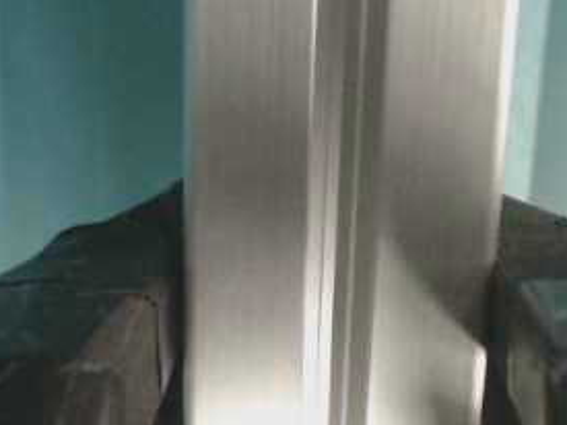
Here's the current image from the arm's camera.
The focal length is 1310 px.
Query: Estimate the camera's range to the surface at x=71, y=209. Tell me briefly.
Result: It's 9.2 inches away.
Query: How much distance separates the camera from the surface at x=330, y=360? Tell me briefly.
Result: I'd say 5.0 inches.
Query: what depth is the surface at x=479, y=287 at
Tell me briefly.
Result: Around 4.8 inches.
Query: From the camera's point of view, is the surface at x=458, y=48 more than 2.1 inches away? (Y/N)
Result: Y
Query: Is the surface at x=477, y=188 in excess of 9 inches from the lens? (Y/N)
Result: N
